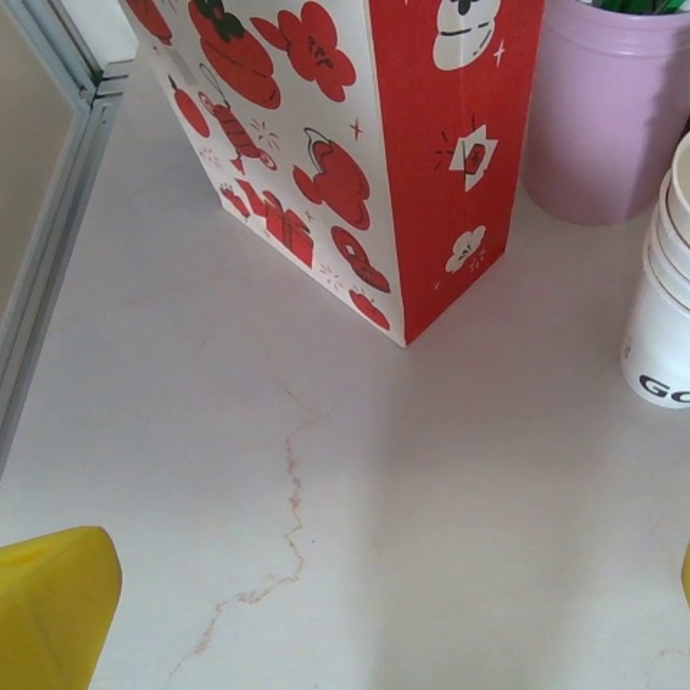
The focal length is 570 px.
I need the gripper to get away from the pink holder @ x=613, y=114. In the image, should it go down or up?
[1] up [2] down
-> [2] down
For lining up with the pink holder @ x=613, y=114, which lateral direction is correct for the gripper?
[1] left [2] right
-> [2] right
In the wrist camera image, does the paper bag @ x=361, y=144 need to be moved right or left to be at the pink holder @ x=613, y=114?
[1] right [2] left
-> [1] right
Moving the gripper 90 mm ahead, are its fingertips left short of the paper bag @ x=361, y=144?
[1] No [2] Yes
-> [2] Yes
